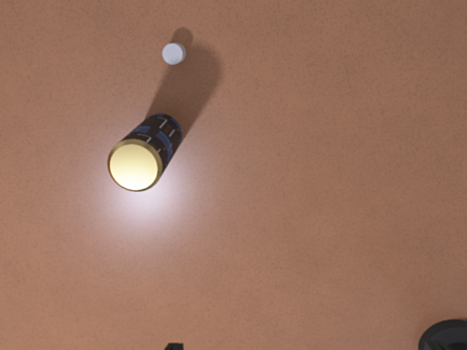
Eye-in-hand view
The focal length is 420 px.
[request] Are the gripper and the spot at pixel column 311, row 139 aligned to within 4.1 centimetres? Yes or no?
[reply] No
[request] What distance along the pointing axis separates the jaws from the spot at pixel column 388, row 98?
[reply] 40.8 centimetres
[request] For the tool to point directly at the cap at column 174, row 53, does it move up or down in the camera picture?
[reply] Up
